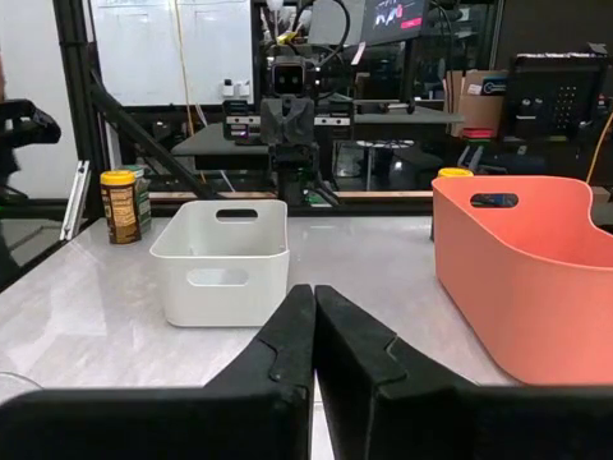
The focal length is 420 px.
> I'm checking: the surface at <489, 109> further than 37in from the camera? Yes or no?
yes
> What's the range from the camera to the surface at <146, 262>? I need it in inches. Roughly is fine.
approximately 23in
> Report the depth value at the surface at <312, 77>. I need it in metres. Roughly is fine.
approximately 0.59m
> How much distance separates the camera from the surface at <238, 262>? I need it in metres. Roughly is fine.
approximately 0.39m
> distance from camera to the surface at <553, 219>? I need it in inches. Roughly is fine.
approximately 21in
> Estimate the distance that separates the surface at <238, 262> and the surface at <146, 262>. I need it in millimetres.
approximately 254mm
